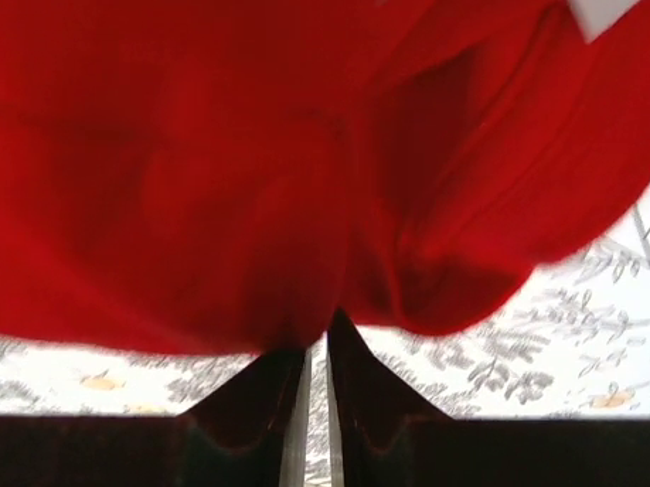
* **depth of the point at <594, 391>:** 8.4 inches
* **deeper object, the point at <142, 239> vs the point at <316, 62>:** The point at <142, 239>
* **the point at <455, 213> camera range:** 4.7 inches
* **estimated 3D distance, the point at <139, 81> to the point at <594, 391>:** 7.7 inches
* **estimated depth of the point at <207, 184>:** 4.7 inches
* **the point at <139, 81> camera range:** 4.1 inches
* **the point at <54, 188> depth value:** 4.6 inches
